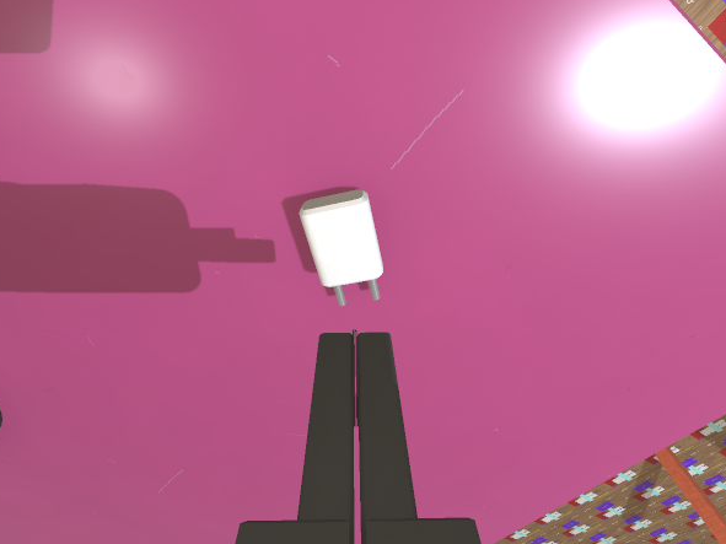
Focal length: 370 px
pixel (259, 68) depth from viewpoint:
154 millimetres
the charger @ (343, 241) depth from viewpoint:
176 millimetres
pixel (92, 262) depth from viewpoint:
202 millimetres
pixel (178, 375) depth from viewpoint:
246 millimetres
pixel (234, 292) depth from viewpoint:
212 millimetres
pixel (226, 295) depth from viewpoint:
213 millimetres
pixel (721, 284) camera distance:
210 millimetres
